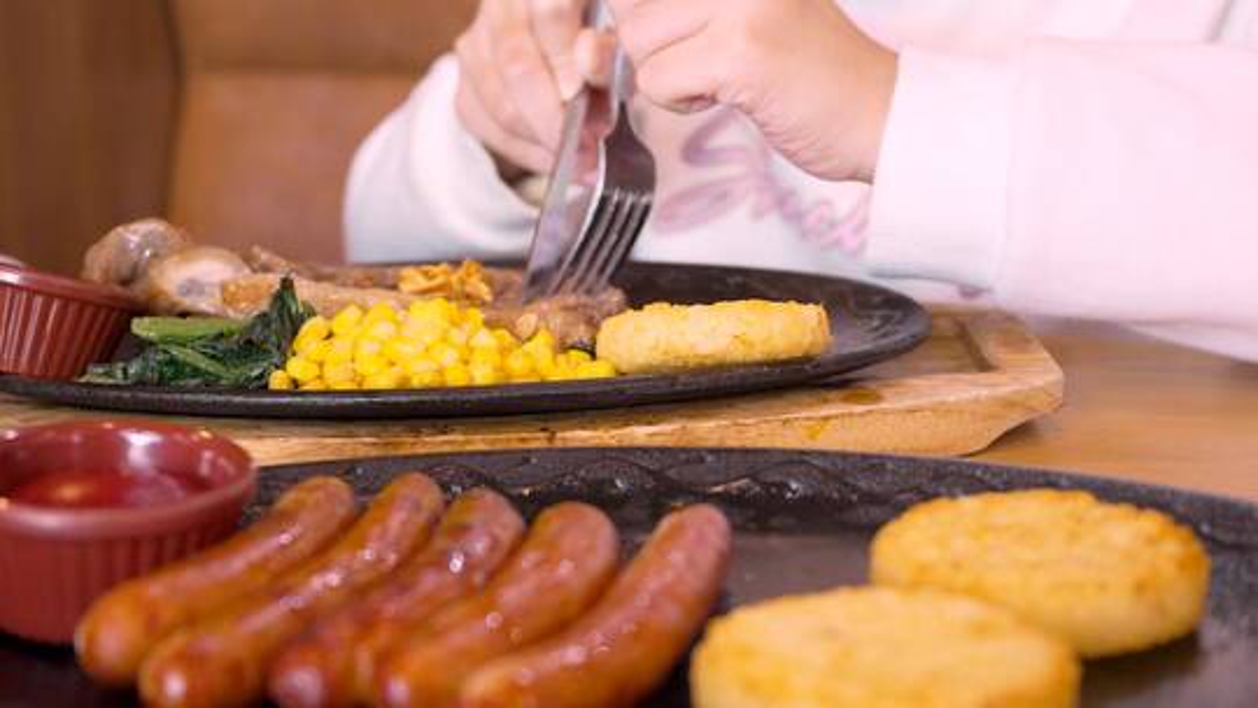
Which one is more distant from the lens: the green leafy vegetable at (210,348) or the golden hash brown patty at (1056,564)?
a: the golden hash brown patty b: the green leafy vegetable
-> b
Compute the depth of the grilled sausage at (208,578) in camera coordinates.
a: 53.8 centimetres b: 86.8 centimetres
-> a
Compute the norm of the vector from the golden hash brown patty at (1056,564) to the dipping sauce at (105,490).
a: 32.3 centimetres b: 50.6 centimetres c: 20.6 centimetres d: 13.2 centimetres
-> c
